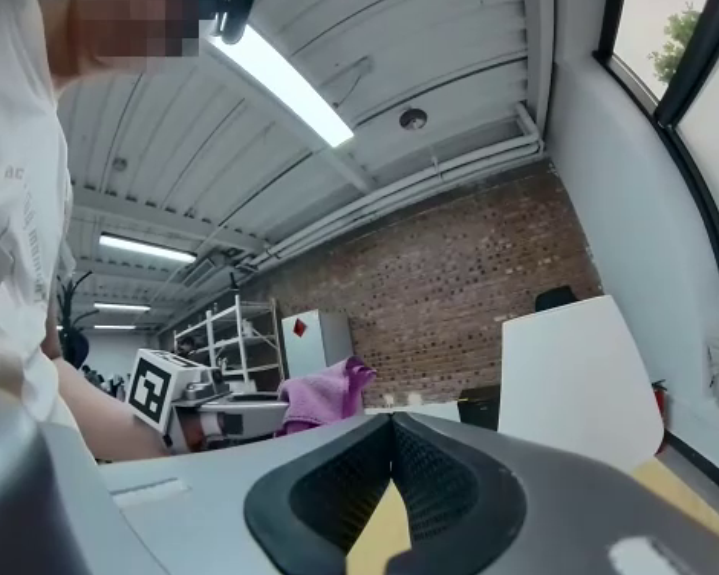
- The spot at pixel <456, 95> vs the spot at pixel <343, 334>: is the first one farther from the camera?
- no
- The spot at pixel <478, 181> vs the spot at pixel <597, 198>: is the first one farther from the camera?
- yes
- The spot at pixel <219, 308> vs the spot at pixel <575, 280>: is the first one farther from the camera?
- yes
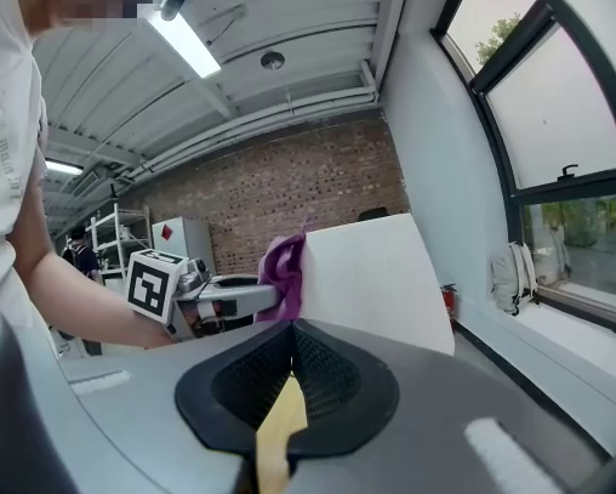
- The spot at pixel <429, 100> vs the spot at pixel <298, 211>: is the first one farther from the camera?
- no
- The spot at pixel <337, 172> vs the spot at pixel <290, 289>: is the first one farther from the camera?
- yes
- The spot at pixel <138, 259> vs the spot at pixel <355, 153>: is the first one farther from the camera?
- no
